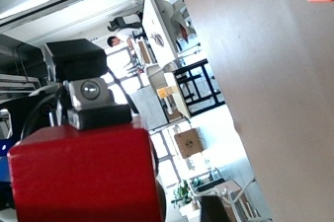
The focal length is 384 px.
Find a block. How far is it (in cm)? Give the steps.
Location: (87, 199)
Edges: (16, 212), (161, 190)
Apparent size = sqrt((161 - 16)^2 + (212 - 190)^2) = 147 px
True size: about 5.2 cm
Depth = focal length * true size / apparent size = 384 * 5.2 / 147 = 13.6 cm
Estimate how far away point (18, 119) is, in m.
0.274
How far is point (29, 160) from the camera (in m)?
0.134
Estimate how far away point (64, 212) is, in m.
0.136
